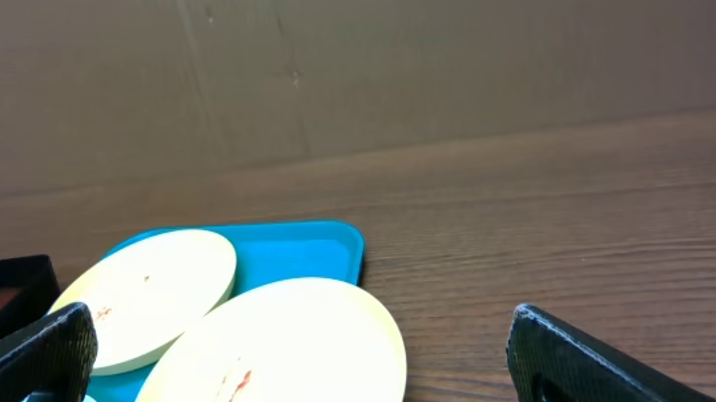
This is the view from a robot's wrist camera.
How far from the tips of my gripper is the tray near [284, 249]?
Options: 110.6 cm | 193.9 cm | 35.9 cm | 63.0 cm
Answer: 35.9 cm
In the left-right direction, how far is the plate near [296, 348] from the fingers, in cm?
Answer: left by 0.4 cm
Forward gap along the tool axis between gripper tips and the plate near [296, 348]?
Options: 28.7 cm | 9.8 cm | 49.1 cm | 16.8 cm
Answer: 16.8 cm
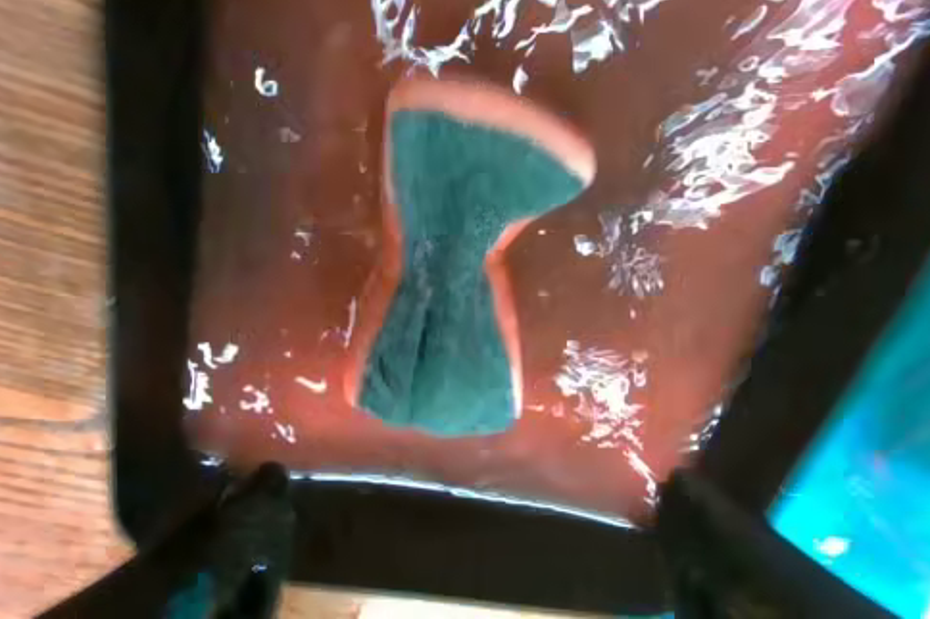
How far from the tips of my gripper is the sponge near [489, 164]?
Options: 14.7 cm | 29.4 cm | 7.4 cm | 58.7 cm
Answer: 7.4 cm
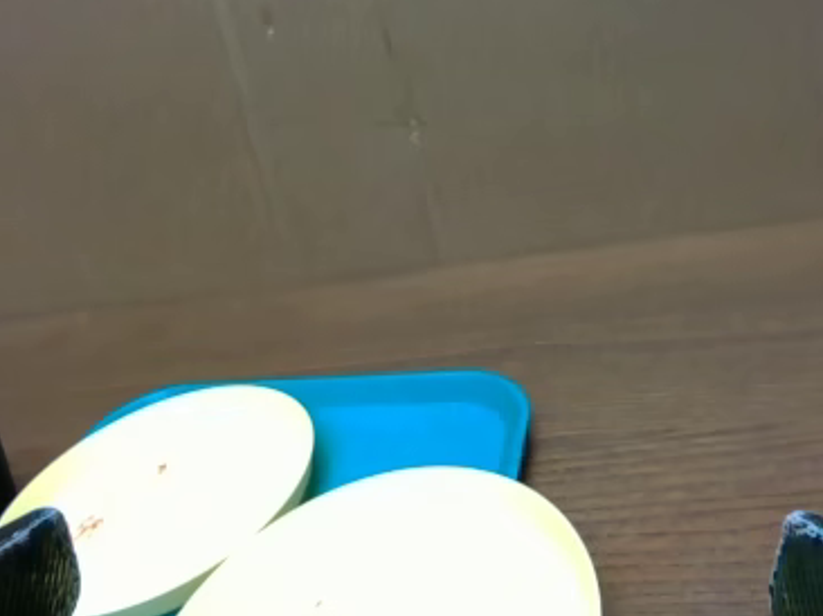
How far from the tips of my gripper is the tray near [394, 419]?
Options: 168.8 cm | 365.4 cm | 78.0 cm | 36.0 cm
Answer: 36.0 cm
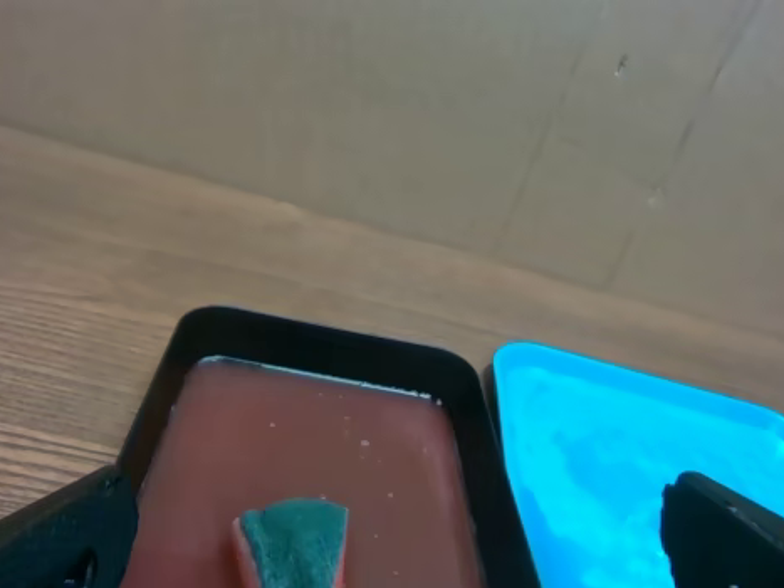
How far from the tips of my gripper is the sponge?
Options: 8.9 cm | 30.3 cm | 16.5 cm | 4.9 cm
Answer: 16.5 cm
